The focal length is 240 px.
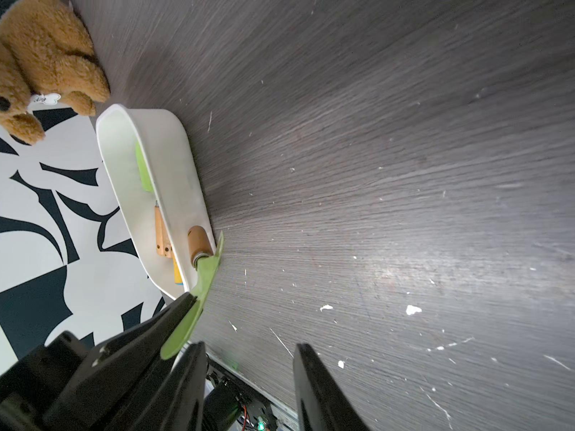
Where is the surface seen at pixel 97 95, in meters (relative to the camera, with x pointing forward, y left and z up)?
(0.372, 0.324, 0.192)

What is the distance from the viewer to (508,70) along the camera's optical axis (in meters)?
0.122

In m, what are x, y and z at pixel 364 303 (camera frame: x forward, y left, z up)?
(0.212, -0.062, -0.069)

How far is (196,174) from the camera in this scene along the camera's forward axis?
0.927ft

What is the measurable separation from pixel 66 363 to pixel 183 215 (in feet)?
0.507

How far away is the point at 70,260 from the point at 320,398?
0.680 metres

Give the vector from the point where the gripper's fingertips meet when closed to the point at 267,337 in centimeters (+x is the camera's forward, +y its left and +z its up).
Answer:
(23.6, 1.7, -10.5)

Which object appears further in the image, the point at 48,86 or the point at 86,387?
the point at 48,86

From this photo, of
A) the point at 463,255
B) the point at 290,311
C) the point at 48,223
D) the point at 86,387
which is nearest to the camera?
the point at 86,387

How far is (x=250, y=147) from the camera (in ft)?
0.754

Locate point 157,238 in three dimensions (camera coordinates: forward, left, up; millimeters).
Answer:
(371, 214, -36)

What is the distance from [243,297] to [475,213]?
0.274m

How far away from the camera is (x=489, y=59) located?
12.3 cm

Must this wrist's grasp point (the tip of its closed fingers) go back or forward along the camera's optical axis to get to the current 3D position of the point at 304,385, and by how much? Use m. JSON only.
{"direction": "back", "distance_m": 0.021}

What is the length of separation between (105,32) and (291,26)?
0.349 metres

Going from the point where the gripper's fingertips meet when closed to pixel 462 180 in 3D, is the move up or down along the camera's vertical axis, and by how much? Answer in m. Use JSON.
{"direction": "up", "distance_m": 0.069}

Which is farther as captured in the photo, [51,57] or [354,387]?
[51,57]

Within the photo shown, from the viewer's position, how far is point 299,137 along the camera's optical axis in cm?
19.4

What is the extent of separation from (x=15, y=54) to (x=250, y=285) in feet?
1.551

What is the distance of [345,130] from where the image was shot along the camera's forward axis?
0.563 feet

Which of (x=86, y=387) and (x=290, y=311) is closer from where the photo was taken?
(x=86, y=387)

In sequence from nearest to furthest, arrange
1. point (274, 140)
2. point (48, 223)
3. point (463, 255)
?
point (463, 255) < point (274, 140) < point (48, 223)

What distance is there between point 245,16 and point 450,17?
13.7 cm

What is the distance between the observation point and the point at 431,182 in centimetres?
15.4

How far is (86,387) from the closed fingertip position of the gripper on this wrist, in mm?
93

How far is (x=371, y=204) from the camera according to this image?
0.587 feet

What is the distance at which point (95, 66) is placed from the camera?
368mm
